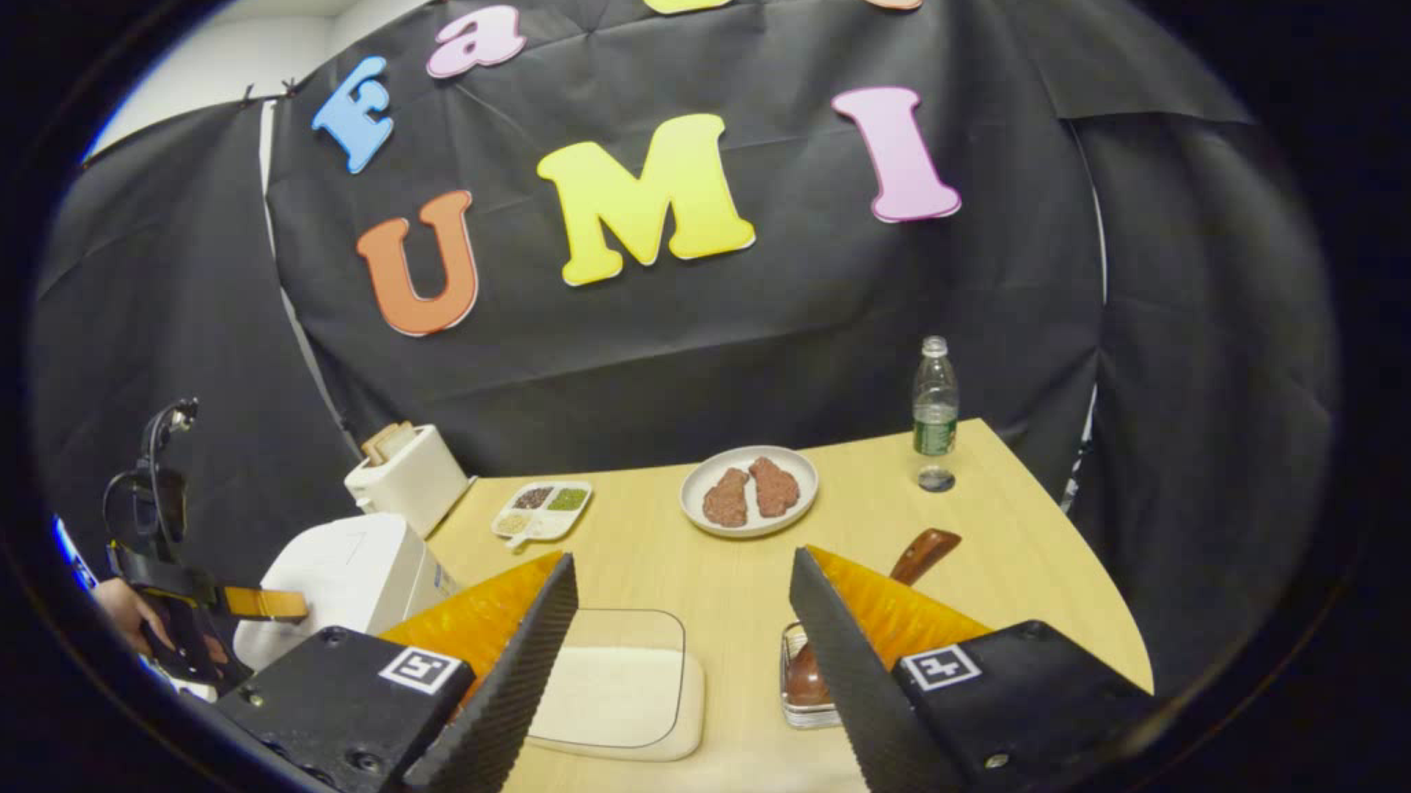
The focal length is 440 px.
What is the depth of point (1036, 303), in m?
0.655
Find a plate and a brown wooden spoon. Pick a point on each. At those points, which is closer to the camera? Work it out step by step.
Plate: at (734, 458), depth ≈ 69.5 cm
Brown wooden spoon: at (807, 691), depth ≈ 23.7 cm
Compare the depths: 23.7 < 69.5
Answer: brown wooden spoon
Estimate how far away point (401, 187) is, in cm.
70.4
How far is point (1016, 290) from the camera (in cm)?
65.9
